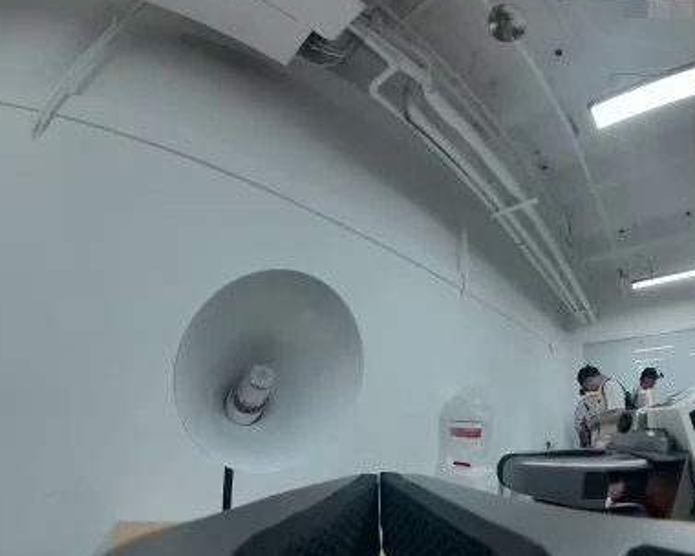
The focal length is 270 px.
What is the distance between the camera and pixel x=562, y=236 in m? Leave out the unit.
2.67
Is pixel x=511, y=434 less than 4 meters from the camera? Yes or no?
Yes.
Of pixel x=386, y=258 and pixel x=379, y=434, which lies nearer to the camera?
pixel x=379, y=434
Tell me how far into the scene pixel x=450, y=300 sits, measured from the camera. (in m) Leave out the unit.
1.86
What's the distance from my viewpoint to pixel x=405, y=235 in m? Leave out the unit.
1.75
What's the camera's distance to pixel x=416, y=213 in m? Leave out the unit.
1.90
